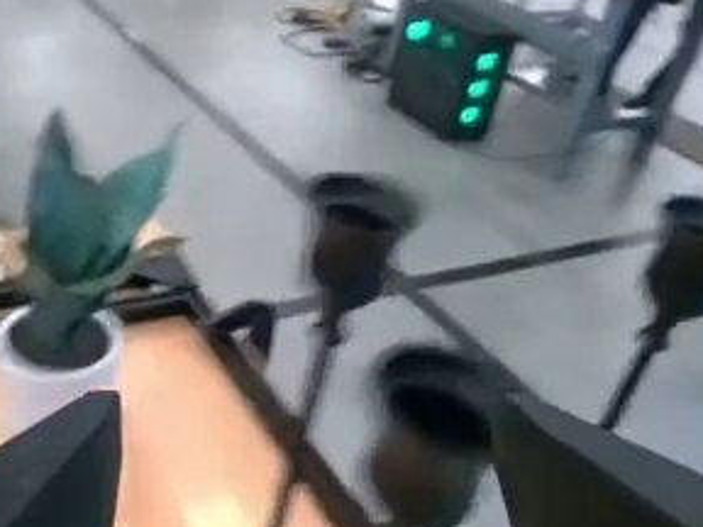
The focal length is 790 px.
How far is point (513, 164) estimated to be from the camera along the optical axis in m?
3.46

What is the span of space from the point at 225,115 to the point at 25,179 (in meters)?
1.00

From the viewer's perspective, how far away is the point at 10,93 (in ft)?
10.10

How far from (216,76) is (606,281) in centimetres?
195.5

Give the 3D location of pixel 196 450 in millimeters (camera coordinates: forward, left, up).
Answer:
(611, 123, -147)

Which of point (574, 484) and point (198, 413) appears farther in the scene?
point (198, 413)

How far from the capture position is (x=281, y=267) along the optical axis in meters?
2.41

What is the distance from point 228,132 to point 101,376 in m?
2.68

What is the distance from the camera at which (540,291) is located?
8.594 feet

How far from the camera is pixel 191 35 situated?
409.1cm

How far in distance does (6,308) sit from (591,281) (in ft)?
7.61

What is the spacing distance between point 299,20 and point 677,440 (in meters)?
3.35

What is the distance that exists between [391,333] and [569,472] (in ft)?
7.12

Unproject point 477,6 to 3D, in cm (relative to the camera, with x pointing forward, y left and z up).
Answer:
(346.2, -51.1, 107.8)

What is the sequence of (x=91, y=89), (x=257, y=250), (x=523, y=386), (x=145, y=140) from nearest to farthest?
(x=523, y=386) < (x=257, y=250) < (x=145, y=140) < (x=91, y=89)

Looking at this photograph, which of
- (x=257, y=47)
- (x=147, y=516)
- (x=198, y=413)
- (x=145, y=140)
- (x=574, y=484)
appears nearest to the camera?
(x=574, y=484)

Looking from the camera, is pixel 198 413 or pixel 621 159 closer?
pixel 198 413

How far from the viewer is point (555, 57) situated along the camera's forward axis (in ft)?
11.27

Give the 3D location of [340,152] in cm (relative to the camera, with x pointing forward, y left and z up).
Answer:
(321.6, 5.5, 44.4)

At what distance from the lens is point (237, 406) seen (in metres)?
0.66

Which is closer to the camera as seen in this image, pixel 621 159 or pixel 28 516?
pixel 28 516

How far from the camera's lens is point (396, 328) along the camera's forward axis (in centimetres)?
227.9

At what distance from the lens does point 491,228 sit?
291.9cm
